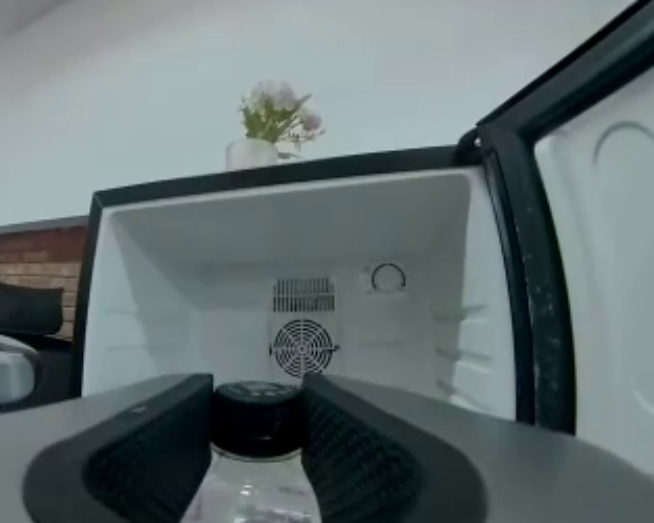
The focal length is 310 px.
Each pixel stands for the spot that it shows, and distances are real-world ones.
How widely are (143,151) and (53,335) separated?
67.2 centimetres

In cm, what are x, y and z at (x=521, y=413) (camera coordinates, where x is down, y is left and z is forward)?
(10.8, -13.9, 20.6)

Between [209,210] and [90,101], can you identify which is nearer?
[209,210]

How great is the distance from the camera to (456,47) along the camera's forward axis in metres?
0.877

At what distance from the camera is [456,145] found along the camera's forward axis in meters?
0.260

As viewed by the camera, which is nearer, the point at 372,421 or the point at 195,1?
the point at 372,421

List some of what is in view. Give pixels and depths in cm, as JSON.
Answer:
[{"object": "fridge", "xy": [285, 252], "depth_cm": 42.3}]

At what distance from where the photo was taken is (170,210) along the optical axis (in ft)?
0.949

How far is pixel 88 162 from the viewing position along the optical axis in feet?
3.091

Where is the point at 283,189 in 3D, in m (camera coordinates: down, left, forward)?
(-0.064, 0.038, 0.270)

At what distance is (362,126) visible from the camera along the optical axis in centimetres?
86.3

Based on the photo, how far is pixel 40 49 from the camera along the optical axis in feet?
3.855

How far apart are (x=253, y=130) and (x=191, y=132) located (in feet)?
1.788

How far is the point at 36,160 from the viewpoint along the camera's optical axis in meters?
0.983

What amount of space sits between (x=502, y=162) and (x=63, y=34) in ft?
7.542

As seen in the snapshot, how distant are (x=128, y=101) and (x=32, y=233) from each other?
2.535ft

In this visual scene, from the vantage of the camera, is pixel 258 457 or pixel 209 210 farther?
pixel 209 210

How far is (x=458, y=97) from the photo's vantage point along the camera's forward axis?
2.784ft
